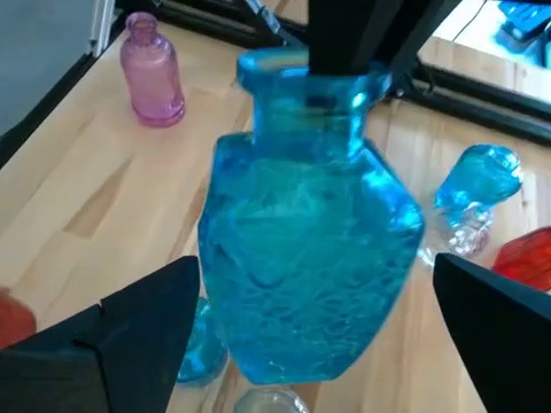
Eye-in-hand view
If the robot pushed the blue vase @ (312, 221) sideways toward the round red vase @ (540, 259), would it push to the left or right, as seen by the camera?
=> Right
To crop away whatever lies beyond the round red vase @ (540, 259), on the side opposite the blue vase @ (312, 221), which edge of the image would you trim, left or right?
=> Right
